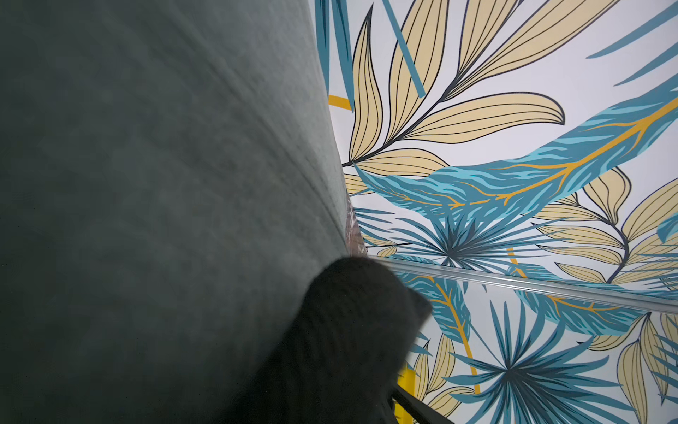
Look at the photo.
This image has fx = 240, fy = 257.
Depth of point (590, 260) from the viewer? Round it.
It's 64 centimeters away.

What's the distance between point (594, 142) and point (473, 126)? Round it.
Just about 17 centimeters.

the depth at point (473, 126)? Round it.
That's 37 centimeters.

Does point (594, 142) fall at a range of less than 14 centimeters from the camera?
no

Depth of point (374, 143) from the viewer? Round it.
Roughly 44 centimeters.

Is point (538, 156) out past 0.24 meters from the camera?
yes

